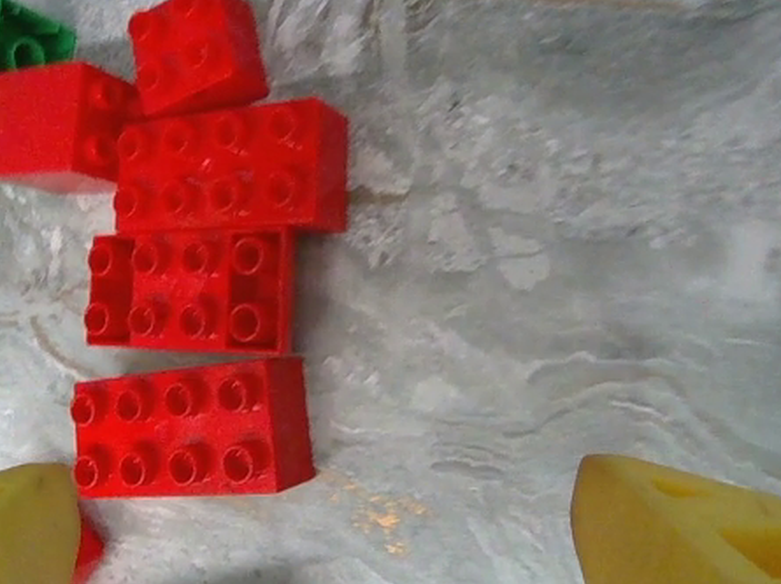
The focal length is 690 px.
If columns are counted from the image's left edge, is the green lego brick seen at column 2, row 35's column number minus the red lego seen at column 207, row 430's positive or negative? Answer: Negative
If the green lego brick seen at column 2, row 35 tows the red lego seen at column 207, row 430 behind it, which way is the pair heading in the image, left or right? Answer: Left
Tearing strips off a print of this image starting at its top, which of the green lego brick seen at column 2, row 35 or the red lego seen at column 207, row 430 is torn away first? Answer: The green lego brick
If fog creeps into the image from the top edge, which of the red lego seen at column 207, row 430 or the green lego brick seen at column 2, row 35 is swallowed first? Answer: The green lego brick
